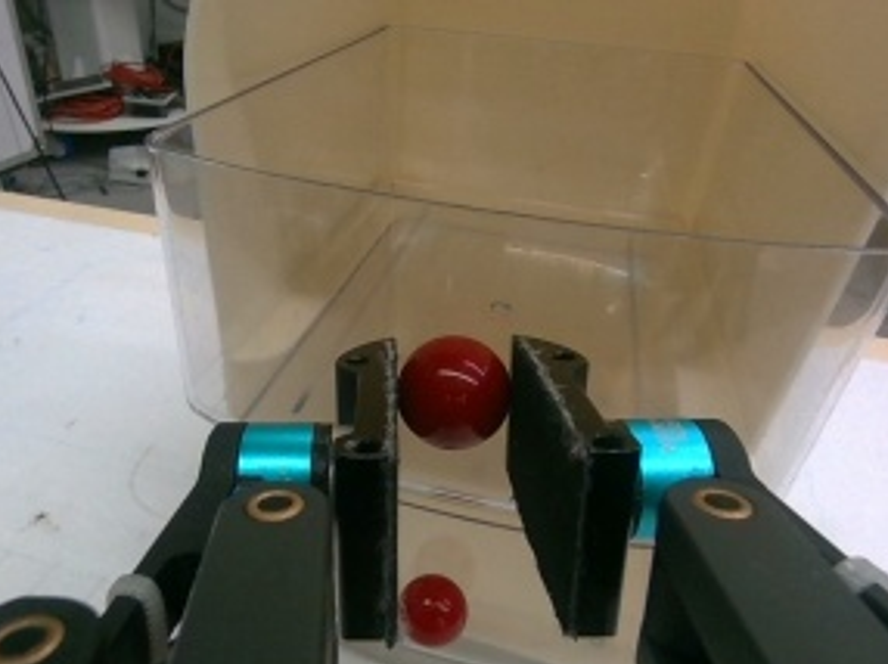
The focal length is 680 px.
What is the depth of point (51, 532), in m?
0.250
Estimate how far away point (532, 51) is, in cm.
26.0
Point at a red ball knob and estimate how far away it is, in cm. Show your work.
Location: (433, 597)
Opposite edges: (434, 575), (434, 643)
Size in pixels = 643 - 575 = 68 px
Real size ≈ 1.6 cm
Depth = focal length * real size / size in pixels = 680 * 1.6 / 68 = 16.0 cm
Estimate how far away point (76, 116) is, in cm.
253.4
